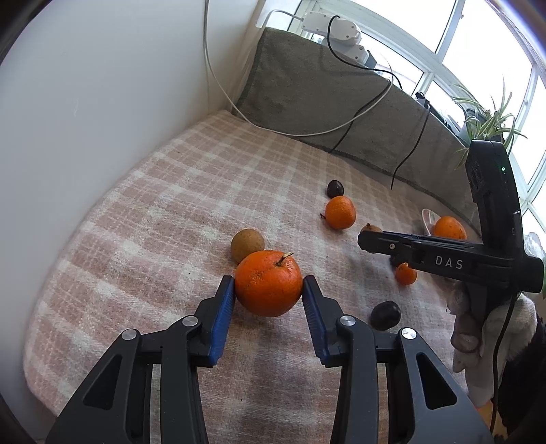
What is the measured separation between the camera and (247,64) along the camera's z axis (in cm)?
30.6

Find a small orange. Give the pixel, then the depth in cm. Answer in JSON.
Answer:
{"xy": [406, 273], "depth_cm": 19.3}

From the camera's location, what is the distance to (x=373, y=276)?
19.7 cm

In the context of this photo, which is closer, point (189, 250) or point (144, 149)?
point (189, 250)

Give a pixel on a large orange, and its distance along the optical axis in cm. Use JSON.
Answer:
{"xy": [263, 290], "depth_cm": 10.5}

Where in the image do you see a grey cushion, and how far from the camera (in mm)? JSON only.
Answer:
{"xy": [307, 89], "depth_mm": 322}

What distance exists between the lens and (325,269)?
181mm

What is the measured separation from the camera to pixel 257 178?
0.243m

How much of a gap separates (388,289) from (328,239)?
0.086 m

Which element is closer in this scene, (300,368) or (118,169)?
(300,368)

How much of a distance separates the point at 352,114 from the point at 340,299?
1.112 feet

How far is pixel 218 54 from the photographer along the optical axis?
0.229 metres

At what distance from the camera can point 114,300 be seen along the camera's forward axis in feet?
0.332

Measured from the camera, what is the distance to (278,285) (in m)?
0.106

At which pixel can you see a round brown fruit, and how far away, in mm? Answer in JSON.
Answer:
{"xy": [247, 244], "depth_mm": 151}

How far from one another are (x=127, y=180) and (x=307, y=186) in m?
0.215

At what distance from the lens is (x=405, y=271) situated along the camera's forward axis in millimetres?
195

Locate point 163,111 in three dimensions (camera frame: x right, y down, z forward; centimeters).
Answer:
(-12.2, -13.3, 19.4)

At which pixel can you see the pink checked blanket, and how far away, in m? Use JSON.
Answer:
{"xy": [177, 191], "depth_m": 0.185}

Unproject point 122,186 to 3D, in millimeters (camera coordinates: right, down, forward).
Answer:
(-140, -39, 163)

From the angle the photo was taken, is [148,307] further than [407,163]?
No

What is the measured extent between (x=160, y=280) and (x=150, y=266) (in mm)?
14
